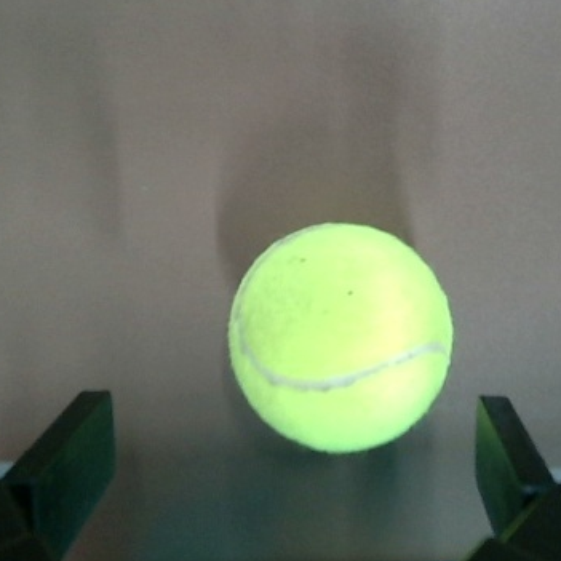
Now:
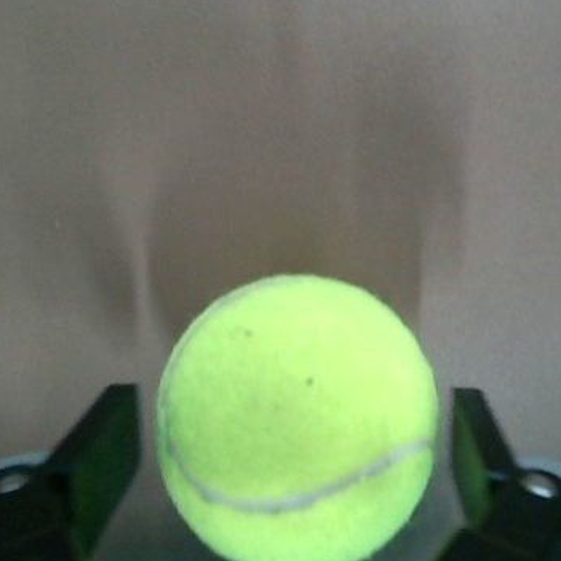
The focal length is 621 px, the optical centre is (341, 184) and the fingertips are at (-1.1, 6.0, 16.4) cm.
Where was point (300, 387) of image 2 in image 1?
[343, 297]
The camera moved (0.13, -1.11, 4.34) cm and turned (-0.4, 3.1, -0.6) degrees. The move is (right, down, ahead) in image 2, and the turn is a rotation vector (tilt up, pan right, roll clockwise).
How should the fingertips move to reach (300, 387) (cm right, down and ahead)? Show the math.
In image 1: (343, 297)
Lens distortion: small
Without the rotation = (343, 297) rotated by (0.4, -3.1, 0.6) degrees = (308, 293)
Disparity in y = 293 - 387 = -94 px
Pixels from centre = 293 - 184 = 109 px
Depth = (focal length * move down - pixels from centre * move ahead) / disparity = (621 * (-1.11) - 109 * 4.34) / (-94) = (-689.31 - 473.06) / (-94) = -1162.37 / (-94) = 12.4 cm
Right of the camera = (x - centre x) * depth / focal length = (300 - 341) * 12.4 / 621 = -0.8 cm
Down from the camera = (y - centre y) * depth / focal length = (387 - 184) * 12.4 / 621 = 4.1 cm
From the fingertips = (right, down, depth) - fingertips = (-0.8, 4.1, 12.4) - (-1.1, 6.0, 16.4) = (0.3, -1.9, -4.0) cm
If I closed now, would that point be between the fingertips? no
